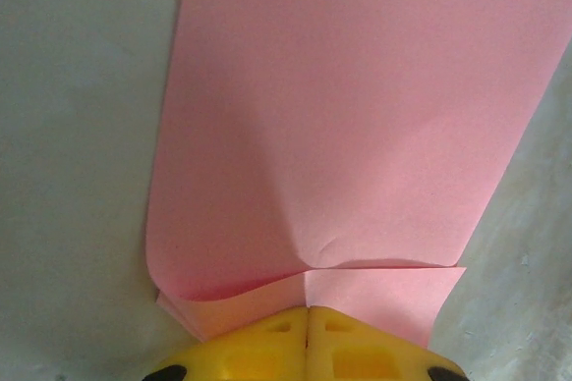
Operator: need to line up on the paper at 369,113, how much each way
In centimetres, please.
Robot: Right 1.3 centimeters, up 5.0 centimeters
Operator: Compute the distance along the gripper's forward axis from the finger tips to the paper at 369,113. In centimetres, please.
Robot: Roughly 1.1 centimeters
